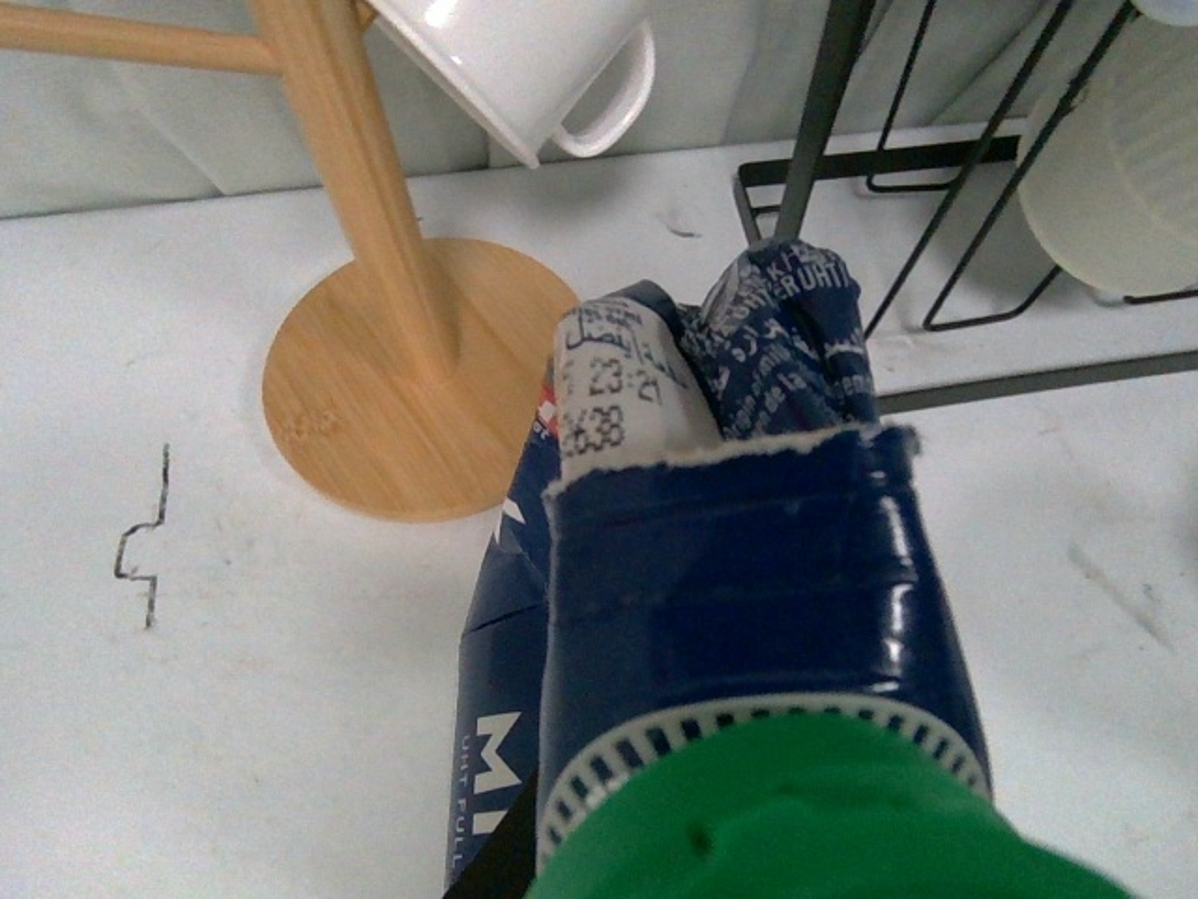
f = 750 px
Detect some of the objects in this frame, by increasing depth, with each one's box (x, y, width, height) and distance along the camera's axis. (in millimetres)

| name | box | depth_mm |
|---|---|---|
| white cup | [371, 0, 284, 169] | 174 |
| white cup | [1018, 19, 180, 277] | 206 |
| black wire dish rack | [736, 0, 462, 390] | 221 |
| wooden mug stand | [0, 0, 577, 521] | 278 |

